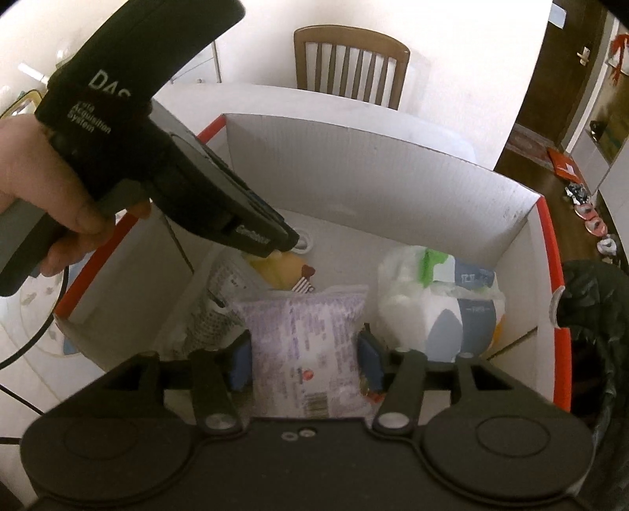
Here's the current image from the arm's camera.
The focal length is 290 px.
depth to the spot at column 499, row 276 ... 22 cm
sensor-to-spot at column 552, row 265 distance ... 14 cm
greater camera distance (the spot at column 308, row 107, the spot at column 517, row 193) ... The spot at column 308, row 107
